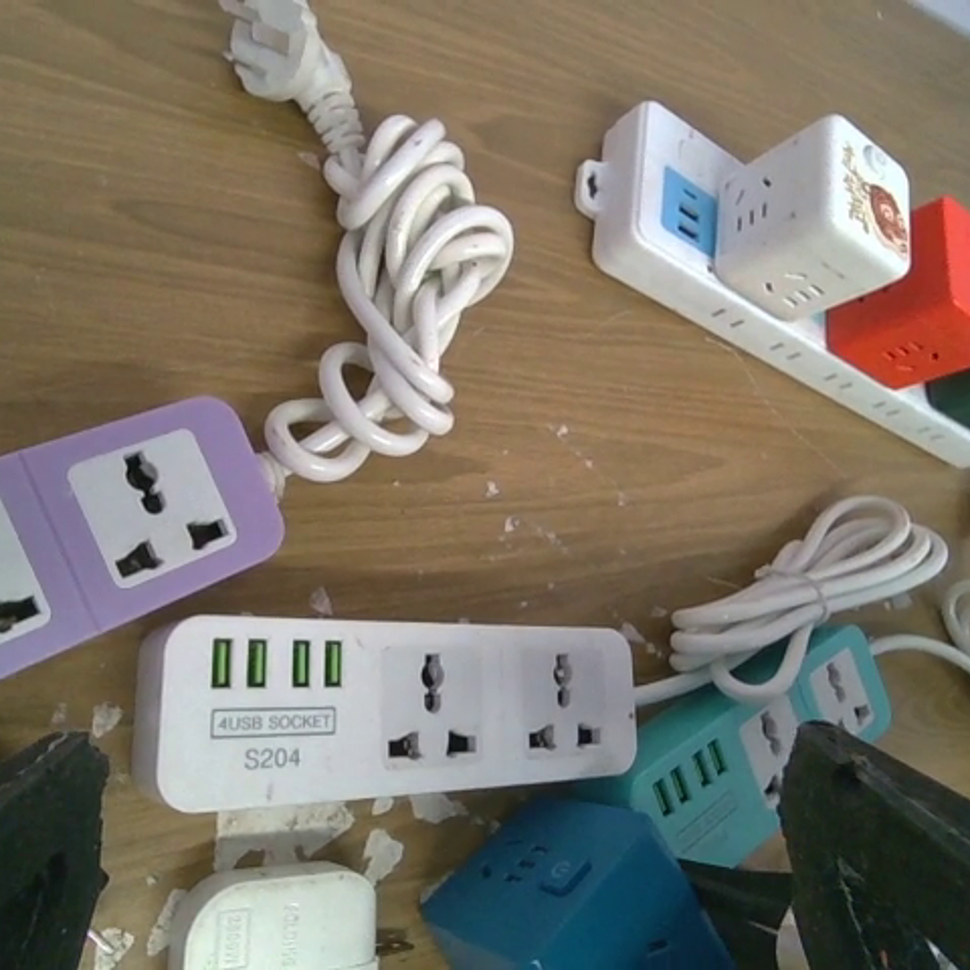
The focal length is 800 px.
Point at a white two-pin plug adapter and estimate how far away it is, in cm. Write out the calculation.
Position in the image: (279, 918)
Edges: (176, 916), (374, 916)
Size in pixels = 374 - 176 = 198 px
Real size: about 5.5 cm
Depth = focal length * real size / size in pixels = 800 * 5.5 / 198 = 22.2 cm
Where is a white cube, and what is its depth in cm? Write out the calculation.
Position in the image: (813, 217)
Edges: (723, 280), (904, 172)
Size in pixels = sqrt((904 - 723)^2 + (280 - 172)^2) = 211 px
Real size: about 8.6 cm
Depth = focal length * real size / size in pixels = 800 * 8.6 / 211 = 32.6 cm
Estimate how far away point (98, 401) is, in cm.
23.1
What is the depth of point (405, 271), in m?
0.258
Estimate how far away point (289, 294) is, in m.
0.271
